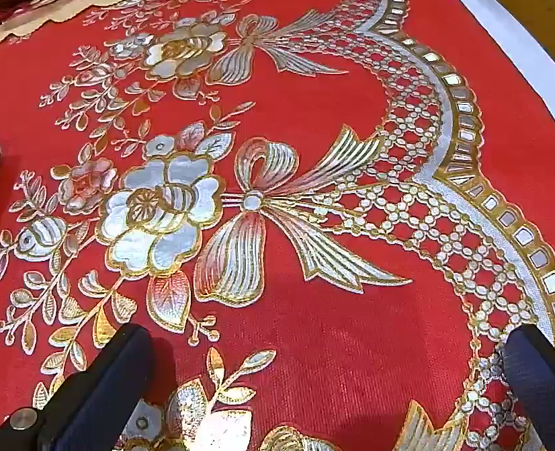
[INFO] the spot at x=449, y=427 to the spot at x=300, y=17 straight line (mm): 216
[INFO] depth at the spot at x=427, y=151 (mm): 152
[INFO] estimated depth of the spot at x=338, y=105 (mm): 171
[INFO] depth of the spot at x=300, y=17 (mm): 218
[INFO] the spot at x=427, y=151 ↔ the spot at x=450, y=232 distance (mm): 38
[INFO] Distance (the spot at x=338, y=105, the spot at x=525, y=113) (mm): 88
[INFO] the spot at x=239, y=52 distance from lens (mm): 201
[INFO] lens-to-spot at x=450, y=232 distance (mm): 131
